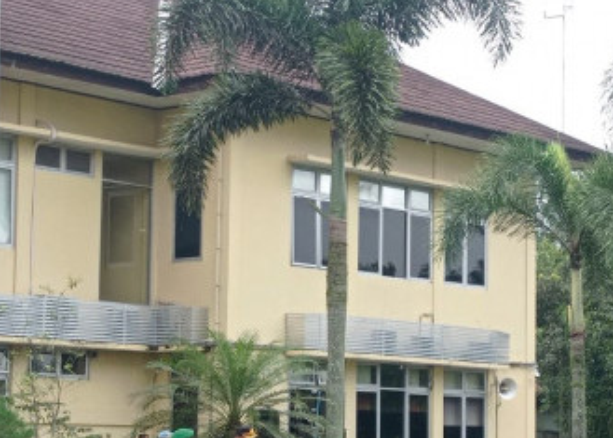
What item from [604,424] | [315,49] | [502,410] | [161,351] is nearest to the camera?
[315,49]

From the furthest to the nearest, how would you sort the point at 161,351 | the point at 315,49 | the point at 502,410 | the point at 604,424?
the point at 604,424 → the point at 502,410 → the point at 161,351 → the point at 315,49

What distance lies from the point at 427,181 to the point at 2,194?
9440mm

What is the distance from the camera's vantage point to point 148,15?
33.0 metres

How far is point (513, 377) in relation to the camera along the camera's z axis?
1373 inches

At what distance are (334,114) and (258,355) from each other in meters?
4.24

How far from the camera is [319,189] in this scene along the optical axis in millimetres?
30853

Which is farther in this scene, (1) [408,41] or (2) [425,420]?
(2) [425,420]

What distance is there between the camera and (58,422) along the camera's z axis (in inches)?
909

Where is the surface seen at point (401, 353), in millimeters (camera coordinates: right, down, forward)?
(1884, 2660, 31592)

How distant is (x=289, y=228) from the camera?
3007 centimetres

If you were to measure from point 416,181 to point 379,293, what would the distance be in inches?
100

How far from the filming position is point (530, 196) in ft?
86.2

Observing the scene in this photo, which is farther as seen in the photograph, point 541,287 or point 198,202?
point 541,287

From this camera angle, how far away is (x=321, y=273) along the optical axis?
1211 inches

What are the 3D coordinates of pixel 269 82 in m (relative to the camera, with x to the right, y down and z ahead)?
(-0.57, -2.09, 24.67)

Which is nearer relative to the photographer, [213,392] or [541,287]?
[213,392]

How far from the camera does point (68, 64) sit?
26.8 meters

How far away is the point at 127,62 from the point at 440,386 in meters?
9.60

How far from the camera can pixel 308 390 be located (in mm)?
29581

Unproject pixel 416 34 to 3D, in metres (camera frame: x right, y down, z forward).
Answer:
(1.63, -2.73, 23.75)

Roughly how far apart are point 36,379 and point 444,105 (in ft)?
38.5

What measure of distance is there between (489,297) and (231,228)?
7.81 m
